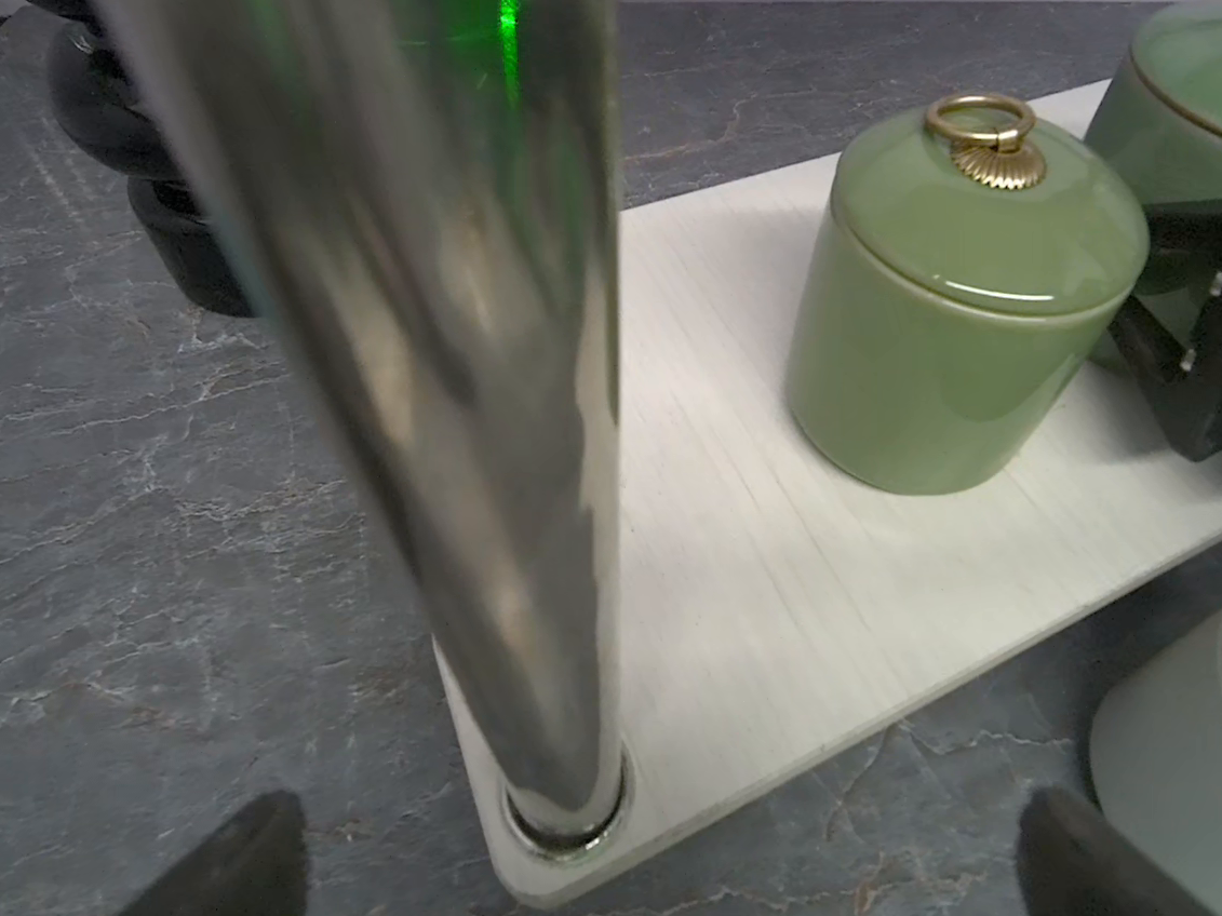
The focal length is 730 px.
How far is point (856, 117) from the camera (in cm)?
46.2
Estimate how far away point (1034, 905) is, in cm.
9.1
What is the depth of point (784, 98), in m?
0.473
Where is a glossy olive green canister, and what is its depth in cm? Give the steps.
Position in the image: (970, 283)
Endpoints: (827, 214), (1068, 379)
Span in pixels = √((1068 − 827)² + (379 − 214)²) = 292 px
Actual span ≈ 6.9 cm
Distance = focal length × actual span ÷ span in pixels = 730 × 6.9 ÷ 292 = 17.2 cm
